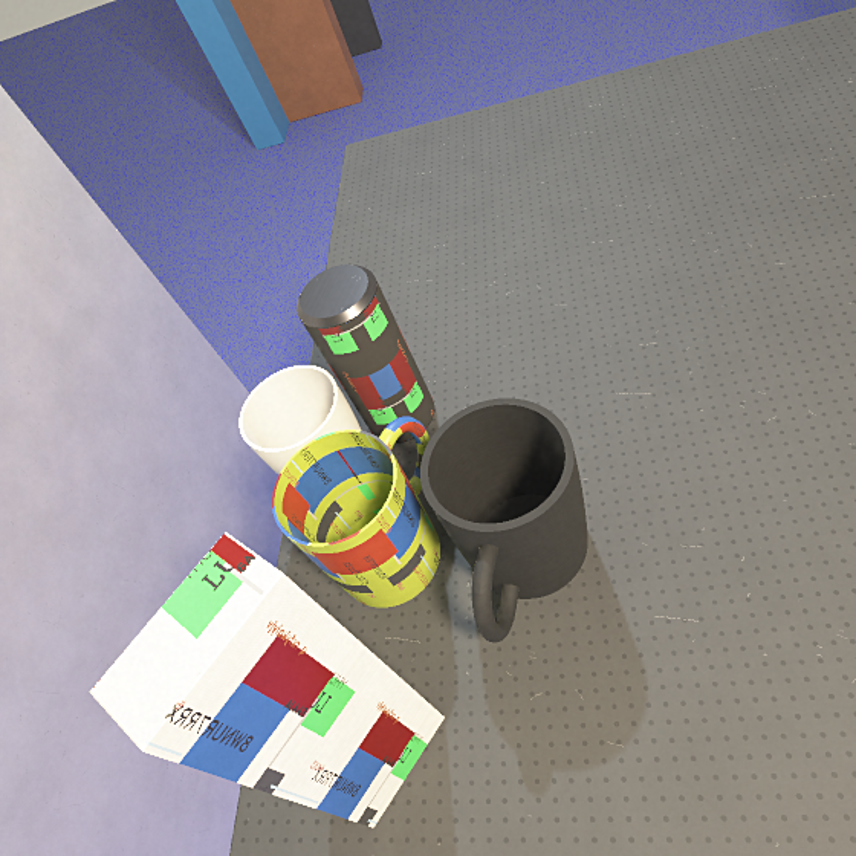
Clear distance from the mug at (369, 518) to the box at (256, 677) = 48 mm
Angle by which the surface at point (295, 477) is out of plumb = 0°
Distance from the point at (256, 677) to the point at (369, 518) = 234 mm
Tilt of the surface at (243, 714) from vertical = 0°
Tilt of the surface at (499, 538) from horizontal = 89°
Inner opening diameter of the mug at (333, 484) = 72 mm
